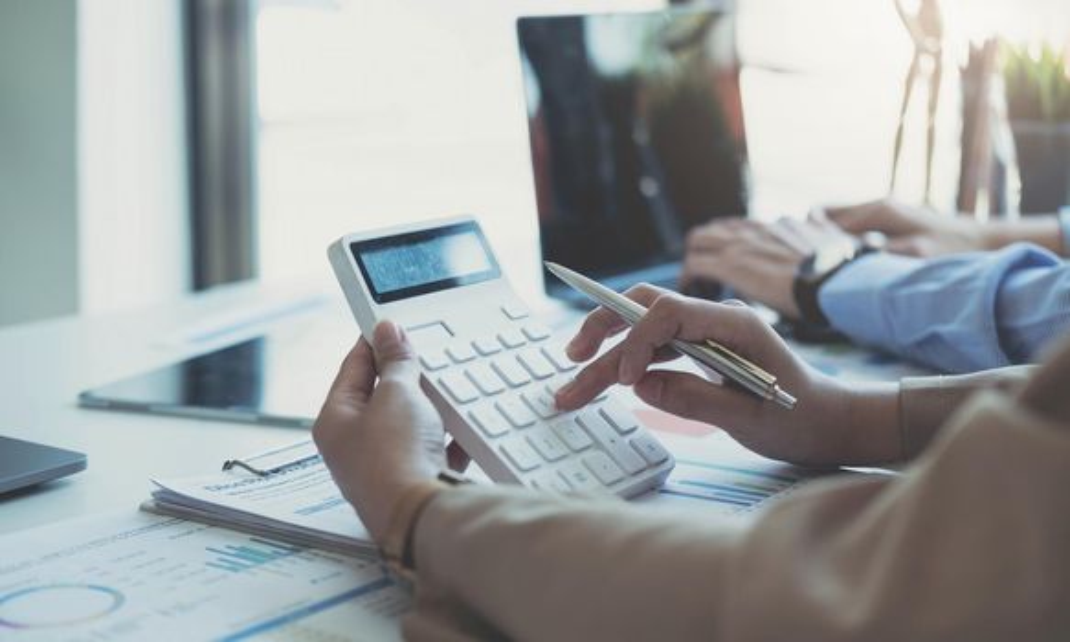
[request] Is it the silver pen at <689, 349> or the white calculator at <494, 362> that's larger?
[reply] the white calculator
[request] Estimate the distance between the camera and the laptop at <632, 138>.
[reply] roughly 58.0 inches
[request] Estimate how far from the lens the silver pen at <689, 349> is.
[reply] roughly 38.3 inches
